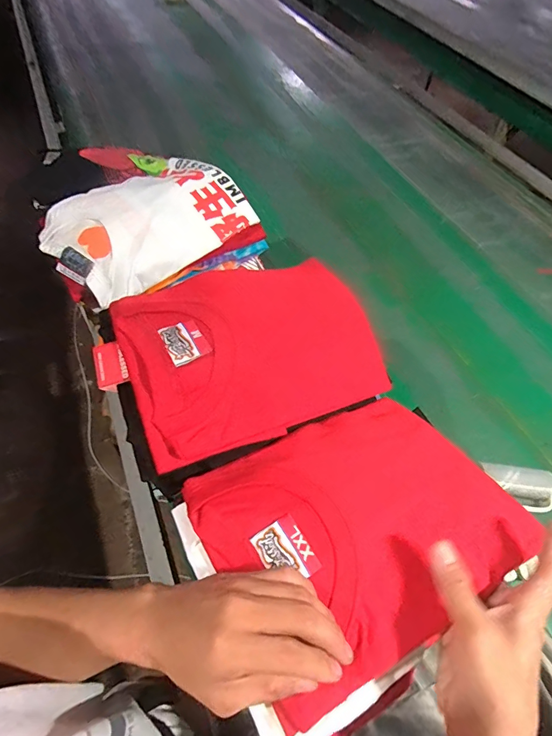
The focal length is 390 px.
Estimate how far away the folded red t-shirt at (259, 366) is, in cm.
42.7
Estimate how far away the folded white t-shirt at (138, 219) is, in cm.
60.6
